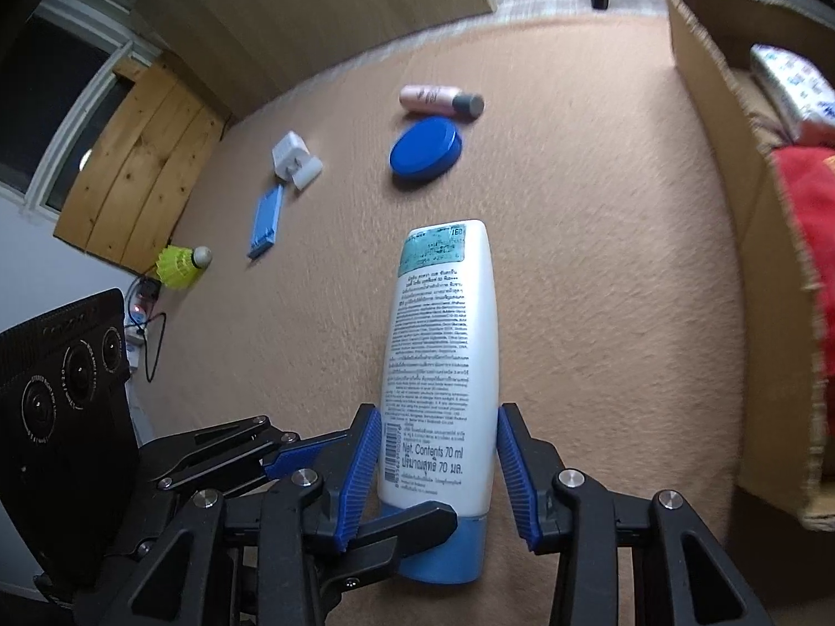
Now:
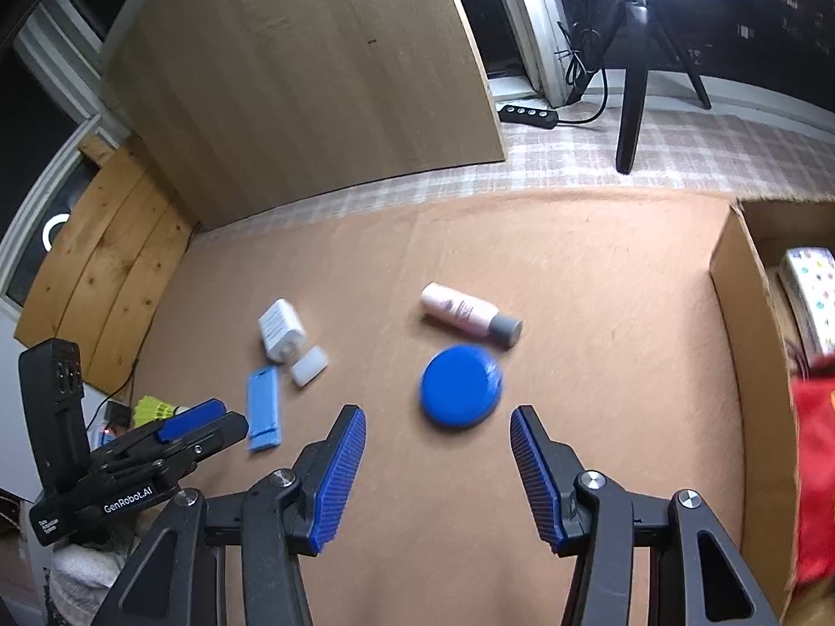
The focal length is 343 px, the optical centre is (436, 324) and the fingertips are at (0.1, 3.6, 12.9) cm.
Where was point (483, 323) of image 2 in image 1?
[447, 101]
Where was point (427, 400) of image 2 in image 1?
[394, 163]
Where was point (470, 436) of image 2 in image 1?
[429, 188]
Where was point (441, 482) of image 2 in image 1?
[399, 231]
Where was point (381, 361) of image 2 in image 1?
[366, 153]
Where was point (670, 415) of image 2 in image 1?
[632, 162]
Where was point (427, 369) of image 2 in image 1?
[397, 142]
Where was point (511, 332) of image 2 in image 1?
[470, 102]
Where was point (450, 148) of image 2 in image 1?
[444, 7]
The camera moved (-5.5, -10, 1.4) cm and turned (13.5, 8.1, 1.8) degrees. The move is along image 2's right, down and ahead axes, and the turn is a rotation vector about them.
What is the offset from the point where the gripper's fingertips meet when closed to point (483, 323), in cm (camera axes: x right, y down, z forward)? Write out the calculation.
Match in image 1: (447, 101)
Lens distortion: too large to triangulate
Depth: about 20.8 cm
Right of the camera = (x - centre x) * depth / focal length = (483 - 436) * 20.8 / 343 = 2.9 cm
Down from the camera = (y - centre y) * depth / focal length = (323 - 324) * 20.8 / 343 = -0.1 cm
From the fingertips = (right, down, depth) - fingertips = (2.9, -0.1, 20.8) - (0.1, 3.6, 12.9) = (2.8, -3.7, 7.9) cm
Between the fingers? no
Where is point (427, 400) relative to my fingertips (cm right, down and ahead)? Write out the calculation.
Match in image 1: (394, 163)
Lens distortion: too large to triangulate
Depth: about 20.3 cm
Right of the camera = (x - centre x) * depth / focal length = (427 - 436) * 20.3 / 343 = -0.5 cm
Down from the camera = (y - centre y) * depth / focal length = (400 - 324) * 20.3 / 343 = 4.5 cm
From the fingertips = (right, down, depth) - fingertips = (-0.5, 4.5, 20.3) - (0.1, 3.6, 12.9) = (-0.6, 0.9, 7.4) cm
Between the fingers? no
